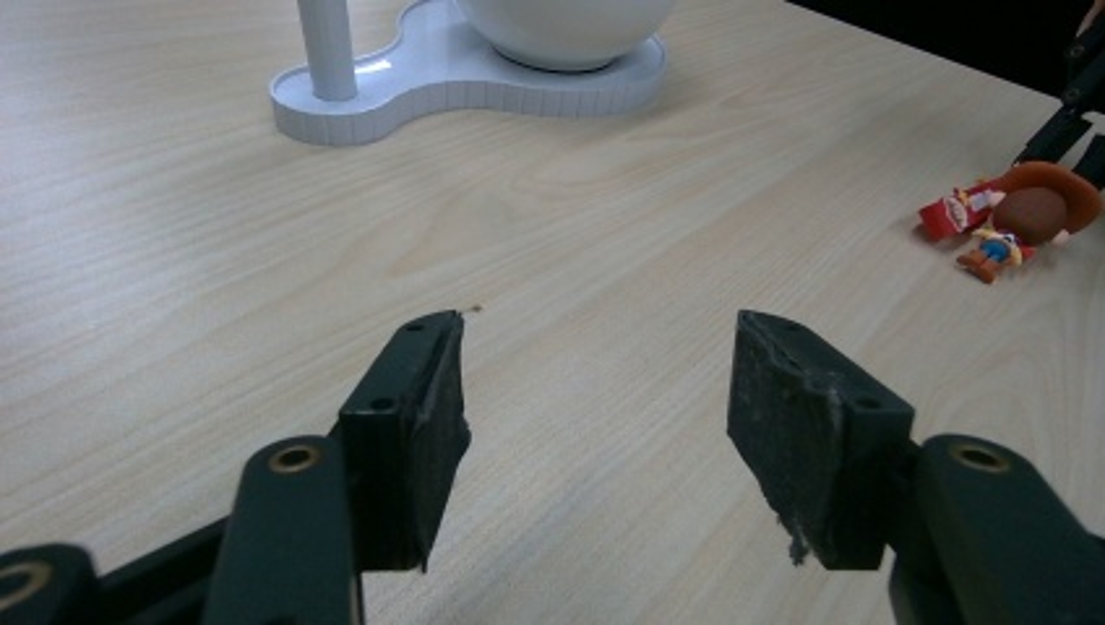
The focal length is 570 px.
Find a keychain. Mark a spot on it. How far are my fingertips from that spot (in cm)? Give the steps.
Where the fingertips would meet: at (600, 350), depth ≈ 11.4 cm
Keychain: at (1004, 222), depth ≈ 25.5 cm
Forward = object depth - fingertip depth = 25.5 - 11.4 = 14.1 cm
Right of the fingertips ≈ 19.6 cm
Down from the fingertips ≈ -4.9 cm
Total distance = √(forward² + right² + down²) = √(14.1² + 19.6² + (-4.9)²) = 24.6 cm
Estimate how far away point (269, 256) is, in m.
0.20
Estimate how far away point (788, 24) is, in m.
0.48
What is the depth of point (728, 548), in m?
0.15
